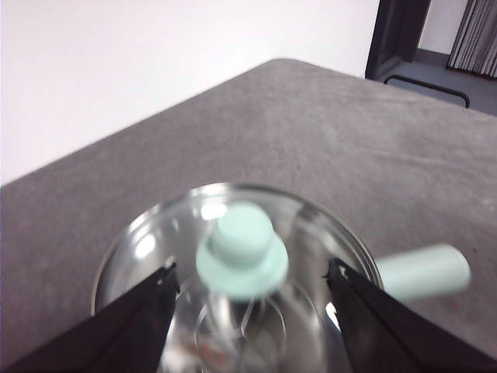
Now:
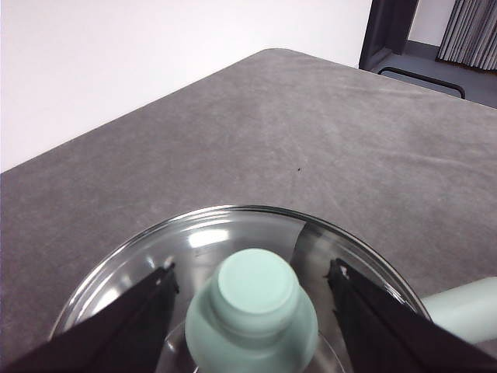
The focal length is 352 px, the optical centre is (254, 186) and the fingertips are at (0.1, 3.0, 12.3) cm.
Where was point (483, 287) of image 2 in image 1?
[434, 252]
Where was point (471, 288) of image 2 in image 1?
[422, 253]
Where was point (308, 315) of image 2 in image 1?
[280, 253]
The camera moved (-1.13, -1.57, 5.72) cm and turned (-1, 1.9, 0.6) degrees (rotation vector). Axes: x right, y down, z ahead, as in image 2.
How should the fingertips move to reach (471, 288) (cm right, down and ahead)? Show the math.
In image 1: (422, 253)
Lens distortion: small
With the camera's turn undone = (422, 253) rotated by (1, -1.9, -0.6) degrees = (408, 244)
Shift in x = 408 − 471 = -63 px
Pixels from centre = 408 − 254 = 154 px
Depth = (focal length × move right − pixels from centre × move ahead) ÷ shift = (352 × (-1.13) − 154 × 5.72) ÷ (-63) = (-397.76 − 880.88) ÷ (-63) = -1278.64 ÷ (-63) = 20.3 cm
Right of the camera = (x − centre x) × depth ÷ focal length = (471 − 254) × 20.3 ÷ 352 = 12.5 cm
Down from the camera = (y − centre y) × depth ÷ focal length = (288 − 186) × 20.3 ÷ 352 = 5.9 cm
Offset = (right, down, depth) − fingertips = (12.5, 5.9, 20.3) − (0.1, 3.0, 12.3) = (12.4, 2.9, 8.0) cm
Would closing now pinch that exact spot? no
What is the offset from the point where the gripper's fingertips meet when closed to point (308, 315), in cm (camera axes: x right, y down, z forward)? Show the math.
In image 1: (280, 253)
Lens distortion: small
With the camera's turn undone = (280, 253) rotated by (1, -1.9, -0.6) degrees = (269, 246)
Shift in y = 246 − 315 = -69 px
Pixels from centre = 246 − 186 = 60 px
Depth = (focal length × move down − pixels from centre × move ahead) ÷ shift = (352 × (-1.57) − 60 × 5.72) ÷ (-69) = (-552.64 − 343.2) ÷ (-69) = -895.84 ÷ (-69) = 13.0 cm
Right of the camera = (x − centre x) × depth ÷ focal length = (308 − 254) × 13.0 ÷ 352 = 2.0 cm
Down from the camera = (y − centre y) × depth ÷ focal length = (315 − 186) × 13.0 ÷ 352 = 4.8 cm
Offset = (right, down, depth) − fingertips = (2.0, 4.8, 13.0) − (0.1, 3.0, 12.3) = (1.9, 1.8, 0.7) cm
Would closing now pinch that exact spot? no
